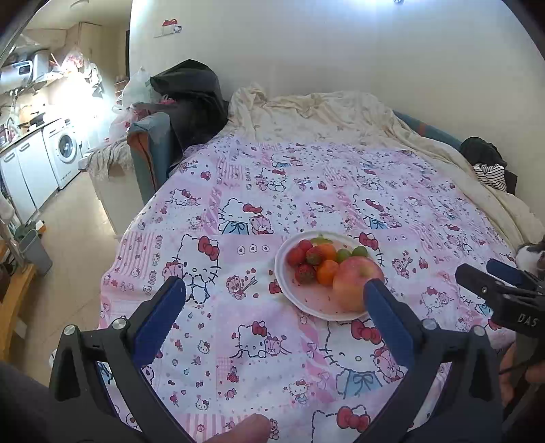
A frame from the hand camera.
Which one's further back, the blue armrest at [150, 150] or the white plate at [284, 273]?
the blue armrest
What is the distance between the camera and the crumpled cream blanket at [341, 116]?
1278 mm
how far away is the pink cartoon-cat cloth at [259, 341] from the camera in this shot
243 mm
